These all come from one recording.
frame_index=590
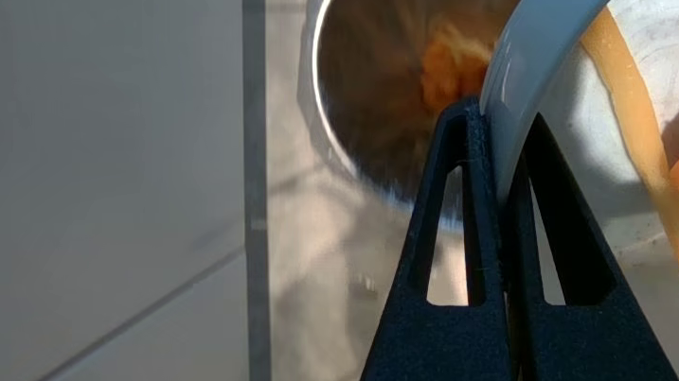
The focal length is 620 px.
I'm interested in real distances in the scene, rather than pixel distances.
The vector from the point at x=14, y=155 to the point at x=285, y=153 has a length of 37.7 cm.
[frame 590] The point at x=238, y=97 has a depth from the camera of 61.3 cm.
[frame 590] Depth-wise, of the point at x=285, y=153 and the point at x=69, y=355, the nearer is the point at x=69, y=355.
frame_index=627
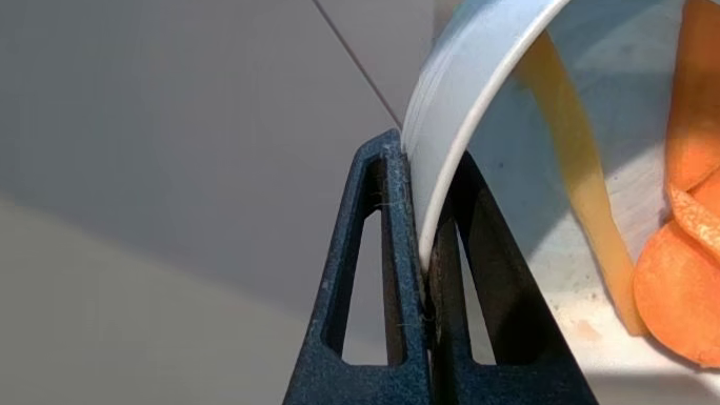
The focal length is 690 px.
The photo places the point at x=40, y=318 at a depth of 23.9 cm.
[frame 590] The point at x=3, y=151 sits 34.2 cm from the camera.
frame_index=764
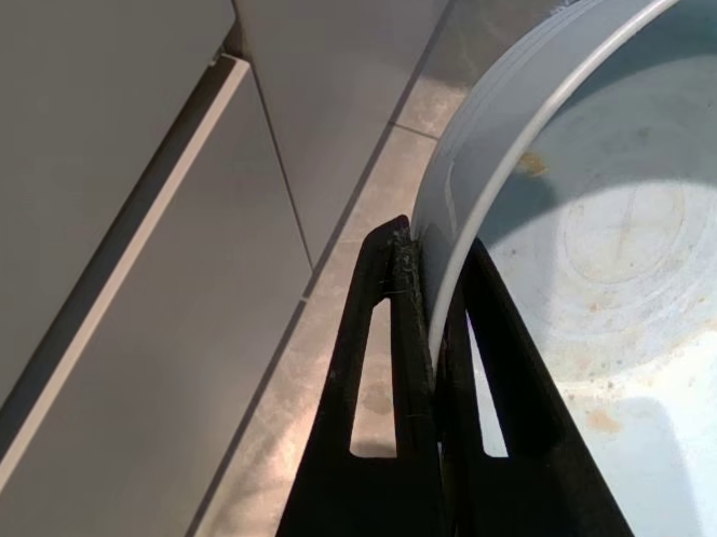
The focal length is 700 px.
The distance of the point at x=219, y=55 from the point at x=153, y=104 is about 7.5 cm.
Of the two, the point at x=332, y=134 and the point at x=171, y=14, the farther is the point at x=332, y=134.
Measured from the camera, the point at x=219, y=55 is 36.8 cm away.
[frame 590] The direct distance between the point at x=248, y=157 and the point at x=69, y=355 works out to 34.5 cm.
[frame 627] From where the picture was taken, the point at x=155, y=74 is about 30.8 cm away.
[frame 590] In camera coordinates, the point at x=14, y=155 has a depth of 35.1 cm.
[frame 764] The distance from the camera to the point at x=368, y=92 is 62.6 cm.
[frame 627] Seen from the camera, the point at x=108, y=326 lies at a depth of 27.0 cm.
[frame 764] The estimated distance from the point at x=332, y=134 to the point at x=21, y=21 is 35.8 cm.
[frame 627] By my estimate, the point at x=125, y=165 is 28.5 cm from the camera.
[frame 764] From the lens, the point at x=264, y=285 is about 53.7 cm away.
